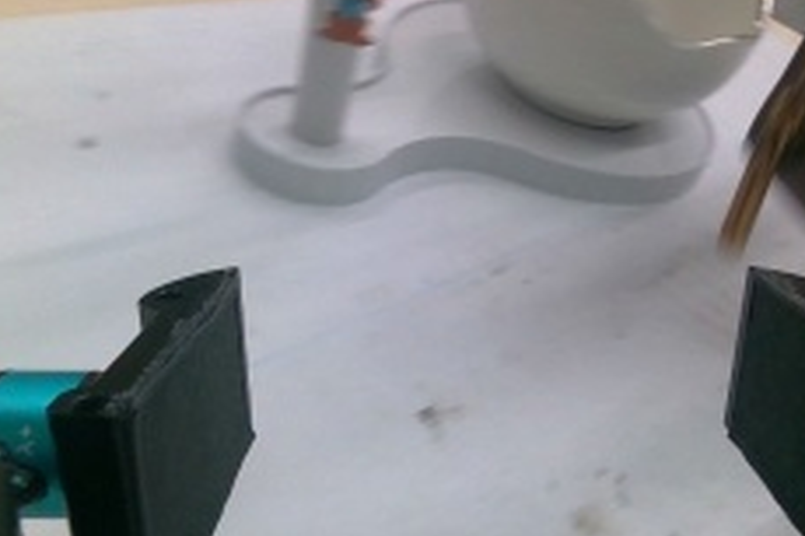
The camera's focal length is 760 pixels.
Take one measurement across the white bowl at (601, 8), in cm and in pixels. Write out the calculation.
Real size ~ 12.9 cm
Edge pixels: (470, 8), (768, 8)
Size in the image = 768 - 470 = 298 px
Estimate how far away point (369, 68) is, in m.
0.333
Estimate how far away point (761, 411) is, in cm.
10.3
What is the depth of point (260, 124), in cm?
27.7
